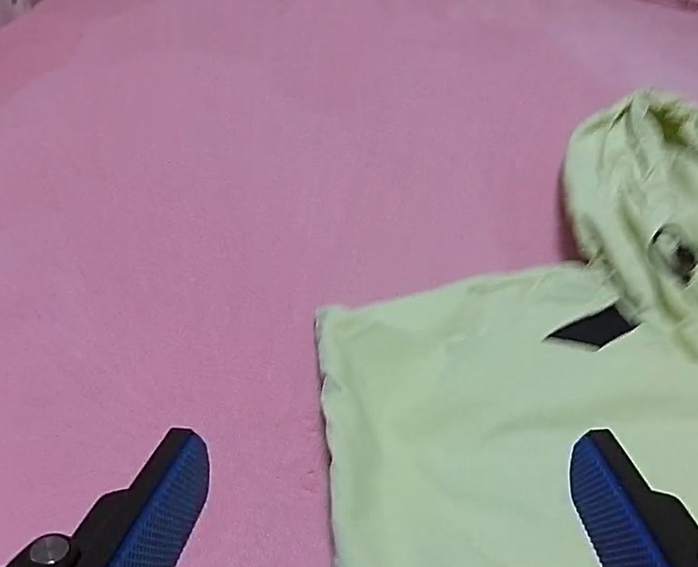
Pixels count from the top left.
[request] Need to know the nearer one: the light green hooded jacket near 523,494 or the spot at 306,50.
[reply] The light green hooded jacket near 523,494.
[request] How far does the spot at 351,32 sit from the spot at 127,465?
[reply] ~59.9 centimeters.
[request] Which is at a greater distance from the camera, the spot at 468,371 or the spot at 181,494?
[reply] The spot at 468,371.
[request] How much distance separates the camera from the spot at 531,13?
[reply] ~80.5 centimeters.
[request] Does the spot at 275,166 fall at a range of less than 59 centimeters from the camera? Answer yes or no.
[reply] Yes.
